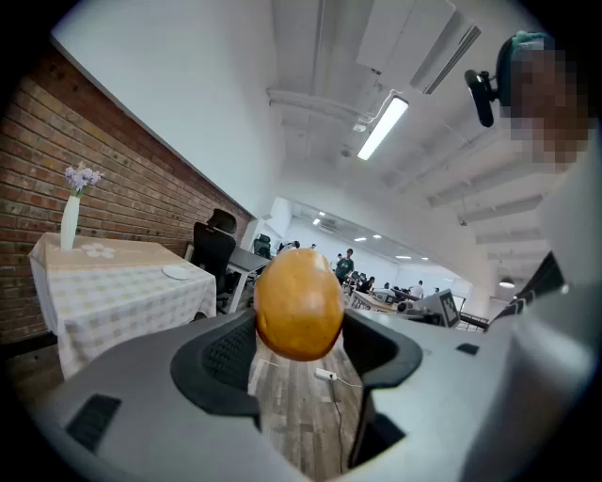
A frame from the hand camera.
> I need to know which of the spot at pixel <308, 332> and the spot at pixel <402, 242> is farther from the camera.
The spot at pixel <402, 242>.
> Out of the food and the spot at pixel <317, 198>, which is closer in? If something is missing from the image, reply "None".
The food.
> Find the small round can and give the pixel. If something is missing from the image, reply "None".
None
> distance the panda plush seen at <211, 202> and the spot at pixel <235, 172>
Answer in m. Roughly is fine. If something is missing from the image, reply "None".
None
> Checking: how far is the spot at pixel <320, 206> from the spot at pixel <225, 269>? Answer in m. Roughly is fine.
About 2.5 m.
